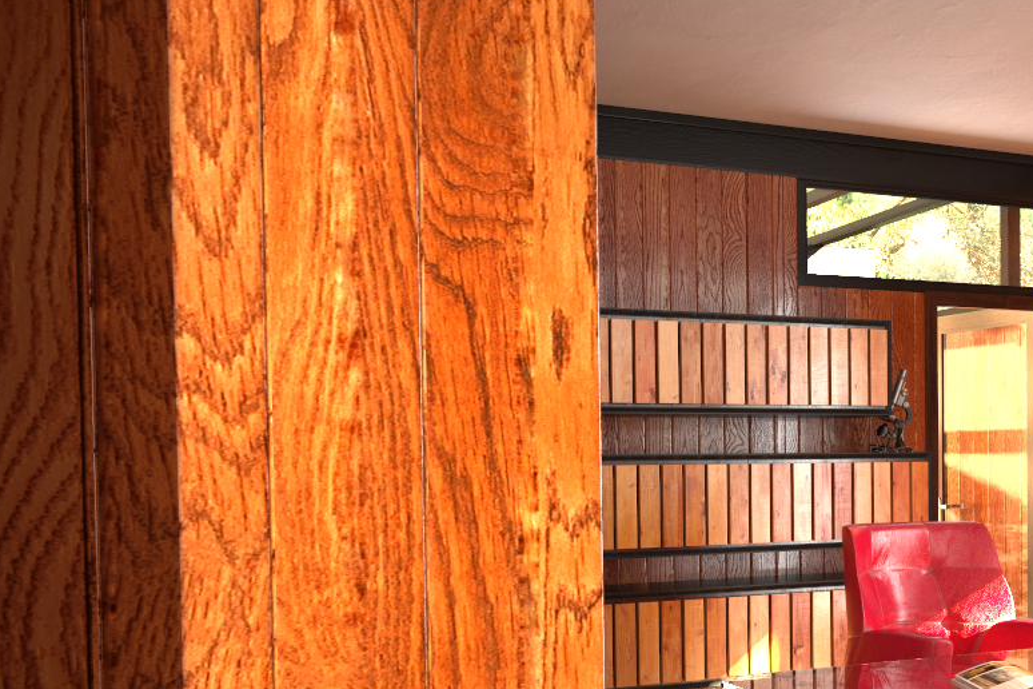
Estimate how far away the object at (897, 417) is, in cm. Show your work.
Edges: (904, 368), (899, 451)
Actual span: about 34.9 cm
Span in pixels = sqrt((904 - 899)^2 + (451 - 368)^2) = 83 px
Focal length: about 1180 px
Depth = focal length * actual span / span in pixels = 1180 * 34.9 / 83 = 496.2 cm
